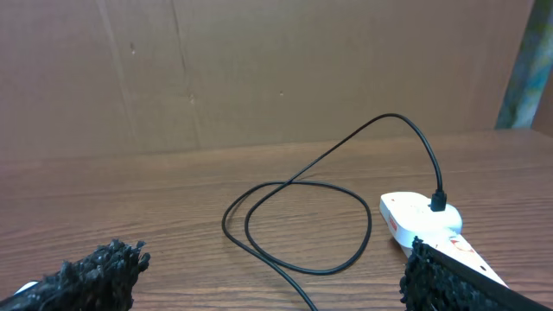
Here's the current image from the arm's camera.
Q1. What's the depth to the surface at (383, 142)? In centimeters, please. Return JSON.
A1. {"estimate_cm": 60.1}

Q2. What's the depth to the surface at (458, 232)? In centimeters, please. Return JSON.
A2. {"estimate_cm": 29.3}

Q3. What's the depth to the surface at (73, 142)? In centimeters, please. Return JSON.
A3. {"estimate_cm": 64.4}

Q4. What's the depth to the surface at (392, 22)? In centimeters, please. Return JSON.
A4. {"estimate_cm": 52.8}

